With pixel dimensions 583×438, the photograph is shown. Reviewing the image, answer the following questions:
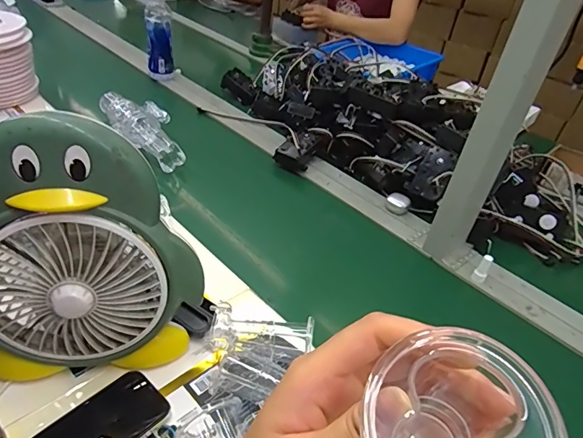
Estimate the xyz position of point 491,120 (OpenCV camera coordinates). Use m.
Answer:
(0.275, -0.135, 0.626)

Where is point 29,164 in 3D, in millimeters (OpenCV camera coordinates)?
(-228, -47, 378)

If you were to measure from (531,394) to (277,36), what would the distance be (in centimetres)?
151.3

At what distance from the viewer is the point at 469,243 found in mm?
802

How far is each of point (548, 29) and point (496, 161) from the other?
192 mm

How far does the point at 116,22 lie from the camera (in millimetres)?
2400

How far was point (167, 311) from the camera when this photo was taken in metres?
0.494

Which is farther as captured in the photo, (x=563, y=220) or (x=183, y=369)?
(x=563, y=220)

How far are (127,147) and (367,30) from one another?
1305 mm

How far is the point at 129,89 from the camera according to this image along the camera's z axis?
1389 millimetres

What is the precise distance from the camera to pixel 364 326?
190 millimetres

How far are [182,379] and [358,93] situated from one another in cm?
69.3

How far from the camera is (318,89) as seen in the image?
1063 millimetres

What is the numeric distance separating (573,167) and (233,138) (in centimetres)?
79.9

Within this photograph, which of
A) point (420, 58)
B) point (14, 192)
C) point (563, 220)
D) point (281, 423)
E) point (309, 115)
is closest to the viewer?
point (281, 423)

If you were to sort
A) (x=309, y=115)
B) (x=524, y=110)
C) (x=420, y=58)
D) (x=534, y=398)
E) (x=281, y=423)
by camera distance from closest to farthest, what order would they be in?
(x=534, y=398) → (x=281, y=423) → (x=524, y=110) → (x=309, y=115) → (x=420, y=58)

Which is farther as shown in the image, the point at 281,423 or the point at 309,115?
the point at 309,115

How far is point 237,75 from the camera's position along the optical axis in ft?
3.938

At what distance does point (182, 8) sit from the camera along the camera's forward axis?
6.497 feet

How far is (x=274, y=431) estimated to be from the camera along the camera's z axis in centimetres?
18.5

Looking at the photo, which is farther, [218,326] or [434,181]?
[434,181]

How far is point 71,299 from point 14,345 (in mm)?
97

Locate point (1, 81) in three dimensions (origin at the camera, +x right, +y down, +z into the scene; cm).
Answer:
(-66.7, -31.5, 100.7)
